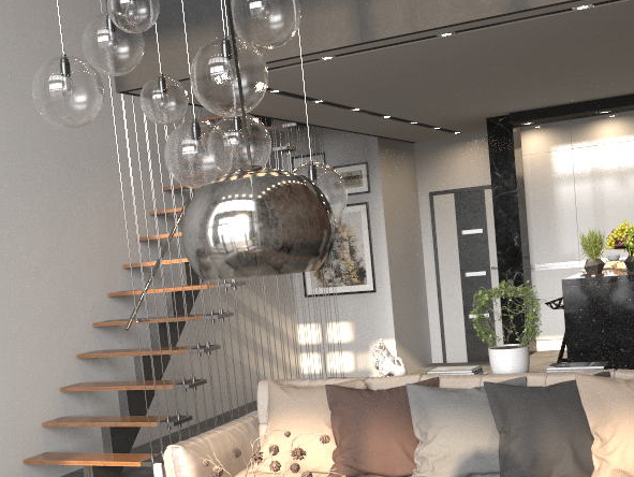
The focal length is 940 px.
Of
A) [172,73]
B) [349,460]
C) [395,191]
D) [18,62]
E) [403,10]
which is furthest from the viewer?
[395,191]

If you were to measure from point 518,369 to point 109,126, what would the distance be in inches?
174

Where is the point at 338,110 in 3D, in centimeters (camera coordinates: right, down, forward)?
(18, -105, 797)

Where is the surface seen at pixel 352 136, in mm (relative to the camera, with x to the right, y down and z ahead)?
(383, -1091, 10436)

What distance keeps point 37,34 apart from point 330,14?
2.85m

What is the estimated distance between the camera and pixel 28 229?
6.94 m

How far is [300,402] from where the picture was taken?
16.0 feet

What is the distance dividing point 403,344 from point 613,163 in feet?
9.60

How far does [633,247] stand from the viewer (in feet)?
21.1

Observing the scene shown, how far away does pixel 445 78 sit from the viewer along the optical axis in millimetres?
6953

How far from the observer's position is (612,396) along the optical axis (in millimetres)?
4197

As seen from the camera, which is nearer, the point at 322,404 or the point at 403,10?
the point at 322,404

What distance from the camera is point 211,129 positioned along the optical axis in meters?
3.24

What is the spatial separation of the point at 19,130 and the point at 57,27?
1.01m

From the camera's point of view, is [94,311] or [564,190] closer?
[94,311]

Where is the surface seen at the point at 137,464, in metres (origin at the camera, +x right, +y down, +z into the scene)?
(-1.21, 1.52, 6.17)

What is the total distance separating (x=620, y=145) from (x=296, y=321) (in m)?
3.94

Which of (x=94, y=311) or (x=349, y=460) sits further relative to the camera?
(x=94, y=311)

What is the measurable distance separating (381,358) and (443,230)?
6.09 metres

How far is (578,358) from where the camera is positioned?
6502mm

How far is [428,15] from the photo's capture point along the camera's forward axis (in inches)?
207

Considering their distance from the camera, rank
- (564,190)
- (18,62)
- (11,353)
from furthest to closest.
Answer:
(564,190)
(18,62)
(11,353)

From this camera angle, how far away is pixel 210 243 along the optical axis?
6.02ft
